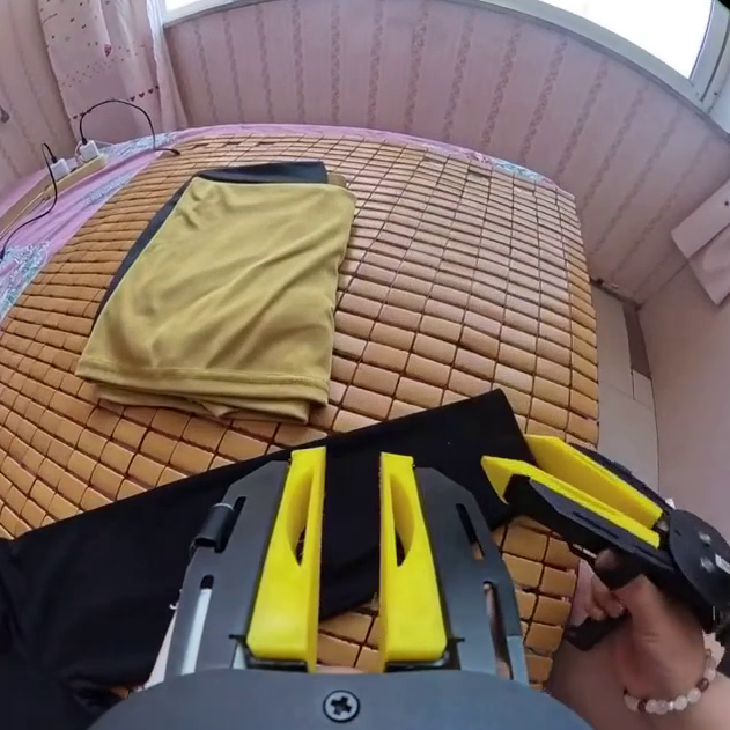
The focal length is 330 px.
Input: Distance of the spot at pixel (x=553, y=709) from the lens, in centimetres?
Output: About 3.0 cm.
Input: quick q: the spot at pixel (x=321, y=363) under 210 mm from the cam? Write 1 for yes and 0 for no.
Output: 0
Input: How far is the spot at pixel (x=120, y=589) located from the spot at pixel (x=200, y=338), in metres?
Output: About 0.247 m.
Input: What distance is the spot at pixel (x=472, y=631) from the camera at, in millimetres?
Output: About 52 mm.
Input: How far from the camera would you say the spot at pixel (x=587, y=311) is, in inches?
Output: About 15.7 in.
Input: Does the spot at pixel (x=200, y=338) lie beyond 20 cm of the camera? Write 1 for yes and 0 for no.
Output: 1
